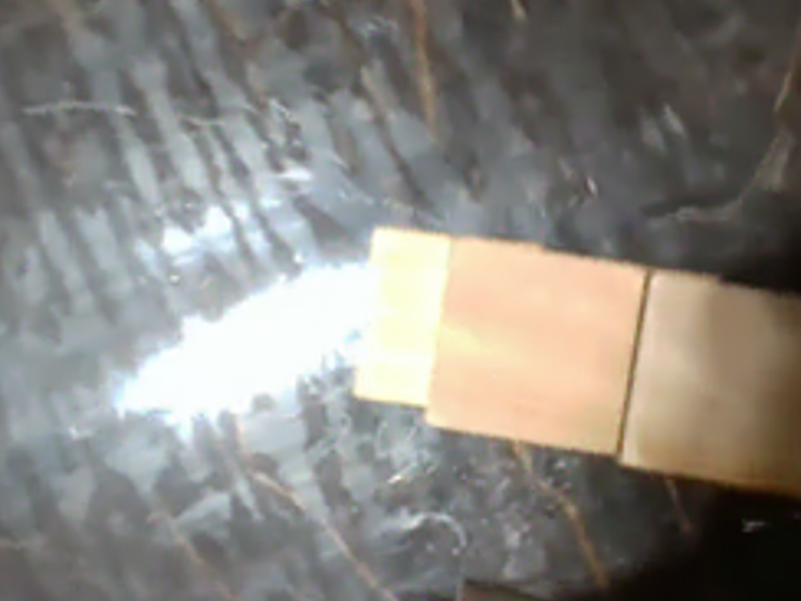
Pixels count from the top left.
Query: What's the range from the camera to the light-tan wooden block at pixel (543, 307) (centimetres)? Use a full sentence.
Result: The light-tan wooden block at pixel (543, 307) has a depth from the camera of 22.5 cm.
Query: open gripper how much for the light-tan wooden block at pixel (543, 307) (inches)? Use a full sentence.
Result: To fit around the light-tan wooden block at pixel (543, 307), the fingers should spread 1.2 in.
